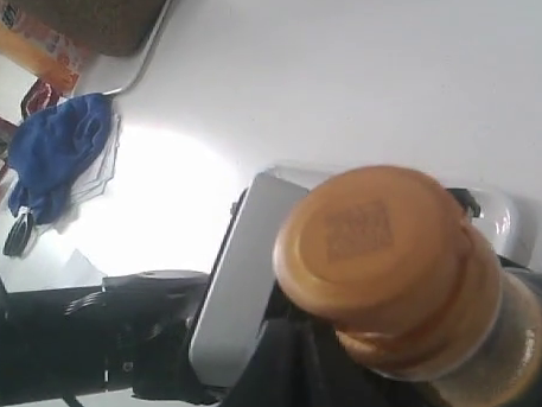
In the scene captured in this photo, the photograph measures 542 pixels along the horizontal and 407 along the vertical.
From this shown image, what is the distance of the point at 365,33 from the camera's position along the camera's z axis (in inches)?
21.60

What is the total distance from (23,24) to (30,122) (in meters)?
0.138

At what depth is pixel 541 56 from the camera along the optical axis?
0.412 meters

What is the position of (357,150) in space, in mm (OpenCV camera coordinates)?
(72, -44, 484)

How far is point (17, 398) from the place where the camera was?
0.987ft

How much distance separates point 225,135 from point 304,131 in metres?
0.110

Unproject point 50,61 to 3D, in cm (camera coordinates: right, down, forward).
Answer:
(-33.0, -21.3, 89.4)

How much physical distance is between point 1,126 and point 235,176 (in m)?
0.546

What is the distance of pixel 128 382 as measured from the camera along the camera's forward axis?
307 mm

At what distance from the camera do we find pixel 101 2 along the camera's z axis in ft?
2.581

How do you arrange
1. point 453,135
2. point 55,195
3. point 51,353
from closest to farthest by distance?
point 51,353 < point 453,135 < point 55,195

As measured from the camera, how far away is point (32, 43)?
866 millimetres

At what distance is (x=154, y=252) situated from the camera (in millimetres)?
594

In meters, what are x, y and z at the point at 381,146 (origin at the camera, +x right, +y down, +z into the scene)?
(0.089, -0.046, 0.468)

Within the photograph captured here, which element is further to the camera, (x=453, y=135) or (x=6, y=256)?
(x=6, y=256)

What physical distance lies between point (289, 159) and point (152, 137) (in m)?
0.244

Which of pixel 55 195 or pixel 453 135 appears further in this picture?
pixel 55 195

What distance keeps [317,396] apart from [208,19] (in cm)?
73.8

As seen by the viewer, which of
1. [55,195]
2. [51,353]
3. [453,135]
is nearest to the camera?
[51,353]

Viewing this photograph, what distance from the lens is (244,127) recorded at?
59.9 centimetres

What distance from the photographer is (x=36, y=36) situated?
0.866 metres

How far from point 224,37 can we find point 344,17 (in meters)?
0.187

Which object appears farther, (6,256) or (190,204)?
(6,256)
